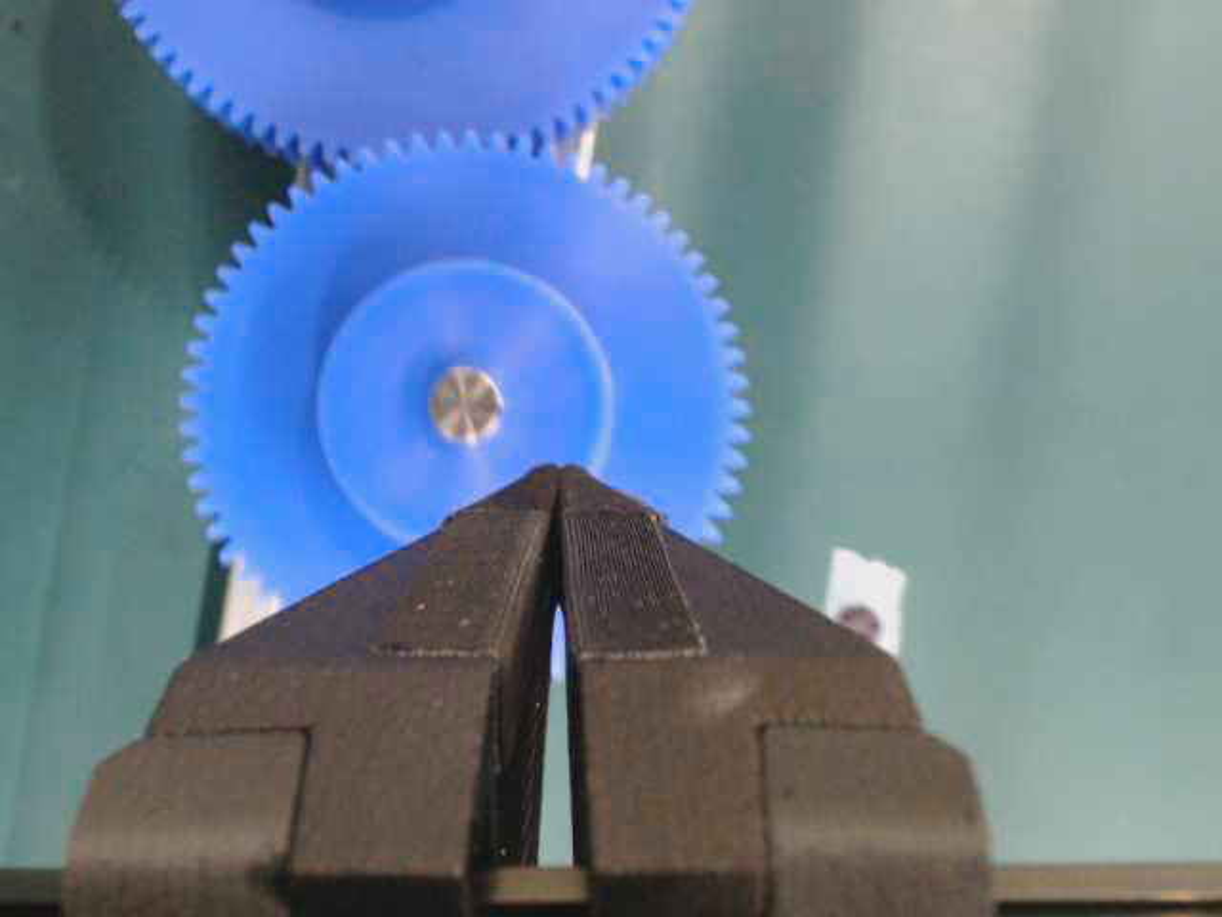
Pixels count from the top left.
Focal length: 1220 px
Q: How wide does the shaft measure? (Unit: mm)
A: Something like 12 mm.
